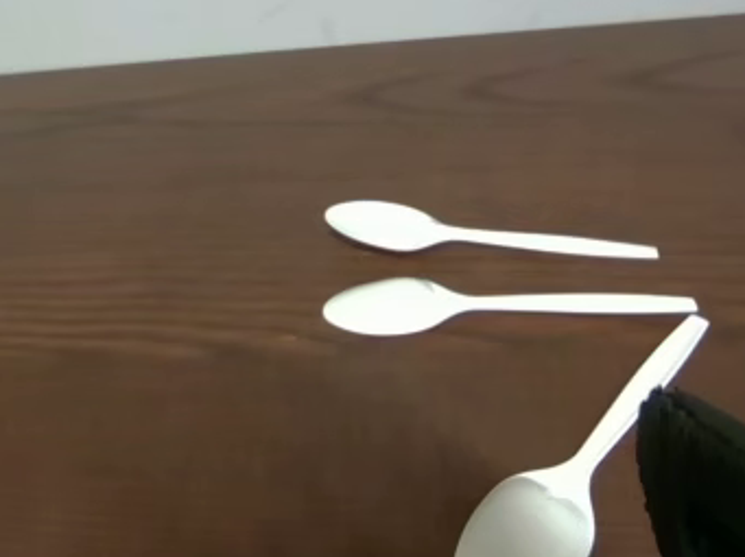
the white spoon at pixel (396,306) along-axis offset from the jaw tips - 8 in.
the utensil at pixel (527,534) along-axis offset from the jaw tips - 4 in.
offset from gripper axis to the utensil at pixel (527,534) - 3 in to the right and 6 in down.
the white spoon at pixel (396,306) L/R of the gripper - Right.
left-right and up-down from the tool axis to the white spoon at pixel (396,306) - 2 in to the right and 5 in down.
